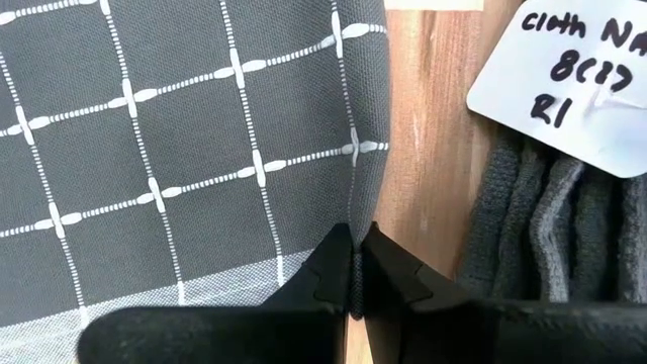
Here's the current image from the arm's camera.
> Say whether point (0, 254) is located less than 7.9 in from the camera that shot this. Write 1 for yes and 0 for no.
1
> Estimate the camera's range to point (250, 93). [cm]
That's 10.0 cm.
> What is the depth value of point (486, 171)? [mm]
The depth is 101 mm.
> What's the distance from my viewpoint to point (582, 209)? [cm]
8.8 cm, roughly.
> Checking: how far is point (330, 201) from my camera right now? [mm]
105 mm.
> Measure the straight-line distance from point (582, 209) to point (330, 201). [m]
I get 0.070 m.
